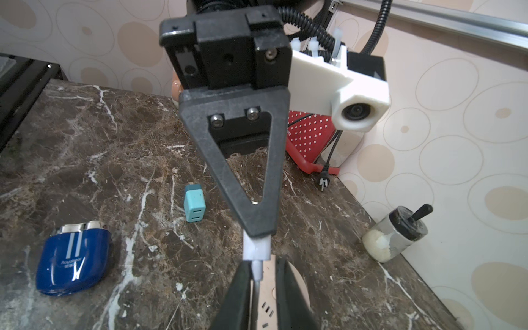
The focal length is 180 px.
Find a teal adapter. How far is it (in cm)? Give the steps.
Pixel: (193, 202)
Edge pixels: (183, 204), (204, 200)
Span in the image = sqrt((204 - 183)**2 + (204 - 200)**2) = 21 px
True span ~ 3.3 cm
Depth = focal length * true span / span in the image = 180 * 3.3 / 21 = 28.3 cm
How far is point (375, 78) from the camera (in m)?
0.12
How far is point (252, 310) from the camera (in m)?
0.07
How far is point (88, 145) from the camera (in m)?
0.34
